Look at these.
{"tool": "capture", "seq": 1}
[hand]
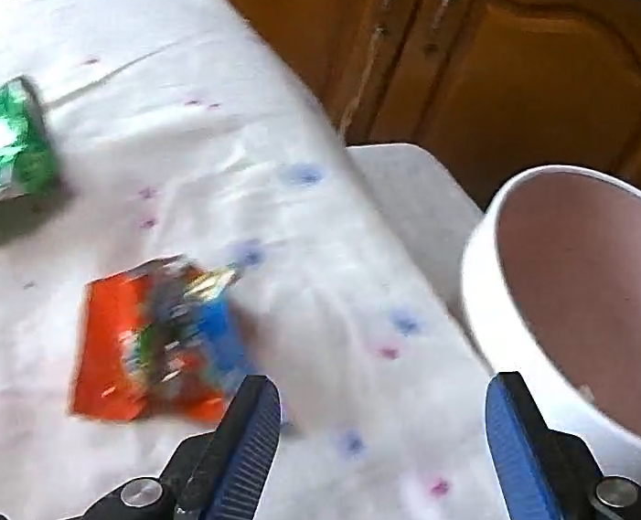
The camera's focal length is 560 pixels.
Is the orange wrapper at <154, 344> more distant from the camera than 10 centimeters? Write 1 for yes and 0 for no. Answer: 1
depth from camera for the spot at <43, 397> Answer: 18.5 centimeters
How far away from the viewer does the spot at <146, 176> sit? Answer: 26.6 centimeters
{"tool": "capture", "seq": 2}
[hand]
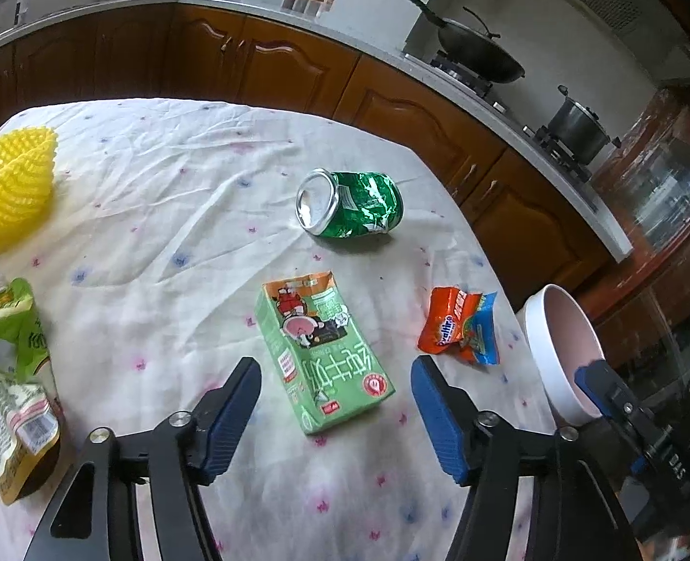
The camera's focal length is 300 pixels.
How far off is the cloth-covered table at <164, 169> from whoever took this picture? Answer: 21.6 centimeters
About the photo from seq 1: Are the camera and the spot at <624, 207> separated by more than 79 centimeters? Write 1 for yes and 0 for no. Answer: 0
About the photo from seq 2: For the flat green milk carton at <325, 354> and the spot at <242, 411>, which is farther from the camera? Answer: the flat green milk carton at <325, 354>
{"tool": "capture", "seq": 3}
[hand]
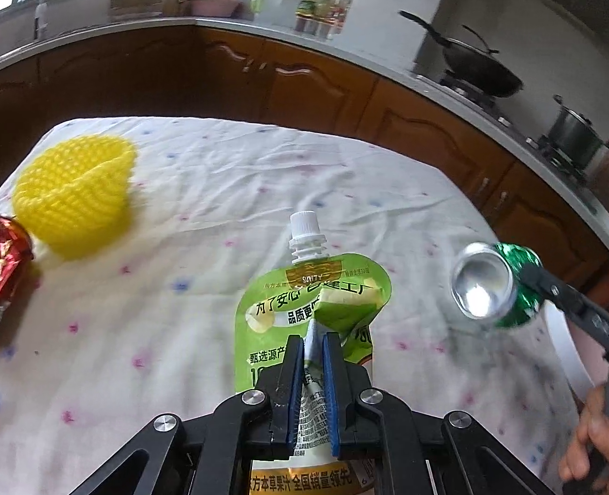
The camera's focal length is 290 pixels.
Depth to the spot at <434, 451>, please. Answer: 5.8 centimeters
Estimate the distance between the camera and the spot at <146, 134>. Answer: 31.0 centimeters
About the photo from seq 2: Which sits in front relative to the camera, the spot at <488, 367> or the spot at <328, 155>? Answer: the spot at <488, 367>
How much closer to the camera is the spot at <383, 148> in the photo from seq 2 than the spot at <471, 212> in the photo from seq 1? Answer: 26.0 centimeters
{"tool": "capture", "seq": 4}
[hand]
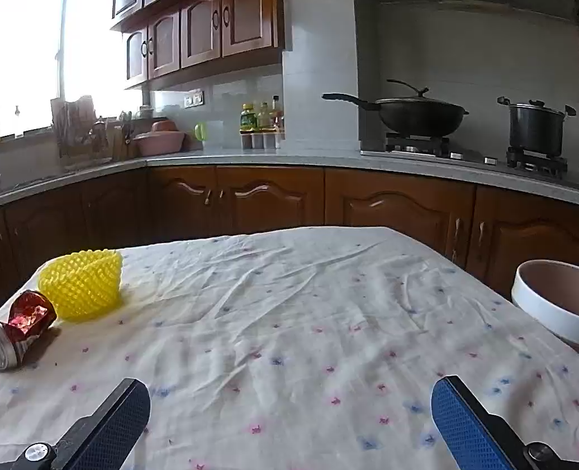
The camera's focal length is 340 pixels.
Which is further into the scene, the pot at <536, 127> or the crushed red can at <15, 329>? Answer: the pot
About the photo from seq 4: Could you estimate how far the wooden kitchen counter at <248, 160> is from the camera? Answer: 118.8 centimeters
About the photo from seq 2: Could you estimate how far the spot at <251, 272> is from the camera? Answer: 19.6 centimeters
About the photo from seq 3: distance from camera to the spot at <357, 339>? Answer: 12.5 centimeters
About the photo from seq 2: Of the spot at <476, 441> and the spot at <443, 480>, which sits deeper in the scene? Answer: the spot at <443, 480>
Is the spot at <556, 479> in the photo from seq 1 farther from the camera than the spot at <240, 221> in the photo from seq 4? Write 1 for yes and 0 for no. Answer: 0
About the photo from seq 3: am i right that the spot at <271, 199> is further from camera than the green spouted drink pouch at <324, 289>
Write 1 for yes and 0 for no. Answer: 1
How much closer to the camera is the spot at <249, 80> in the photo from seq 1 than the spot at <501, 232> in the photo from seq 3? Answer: 39.5 centimeters
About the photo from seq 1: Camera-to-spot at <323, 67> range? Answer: 78.5 centimeters
